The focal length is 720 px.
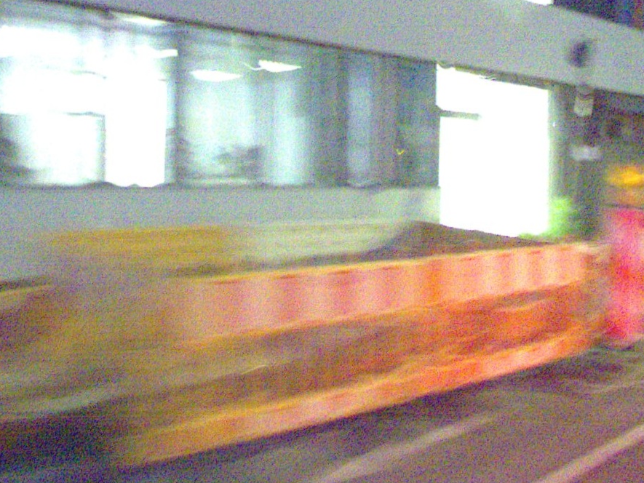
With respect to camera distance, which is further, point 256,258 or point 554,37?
point 554,37

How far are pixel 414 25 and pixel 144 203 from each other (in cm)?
647

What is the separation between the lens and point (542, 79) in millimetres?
16522

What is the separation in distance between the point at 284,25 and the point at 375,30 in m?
2.19

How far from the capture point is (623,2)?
62.4 ft

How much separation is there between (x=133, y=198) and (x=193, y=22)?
2.62 meters

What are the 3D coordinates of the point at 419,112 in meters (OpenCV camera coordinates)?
(1.84, -2.42, 14.35)

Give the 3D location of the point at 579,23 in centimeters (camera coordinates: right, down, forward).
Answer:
(582, -485, 1742)

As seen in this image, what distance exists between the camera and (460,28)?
47.2 ft

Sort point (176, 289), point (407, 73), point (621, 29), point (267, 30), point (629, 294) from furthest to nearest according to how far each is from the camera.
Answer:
1. point (621, 29)
2. point (407, 73)
3. point (267, 30)
4. point (176, 289)
5. point (629, 294)

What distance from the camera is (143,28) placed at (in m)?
10.5

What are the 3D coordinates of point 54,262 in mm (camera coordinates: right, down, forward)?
(-1770, 147, 4597)

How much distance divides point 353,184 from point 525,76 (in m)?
5.45

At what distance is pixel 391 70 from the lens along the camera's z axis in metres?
13.3

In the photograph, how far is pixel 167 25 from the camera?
10172 millimetres

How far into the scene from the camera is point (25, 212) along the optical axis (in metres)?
8.45

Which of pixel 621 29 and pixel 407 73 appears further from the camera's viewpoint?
pixel 621 29

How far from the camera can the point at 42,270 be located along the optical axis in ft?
15.6

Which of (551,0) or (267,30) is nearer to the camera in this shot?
(267,30)

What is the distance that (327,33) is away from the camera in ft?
38.8

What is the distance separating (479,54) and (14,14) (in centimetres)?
943

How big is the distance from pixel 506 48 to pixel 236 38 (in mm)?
6666

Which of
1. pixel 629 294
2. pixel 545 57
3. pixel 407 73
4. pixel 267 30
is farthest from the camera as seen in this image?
pixel 545 57
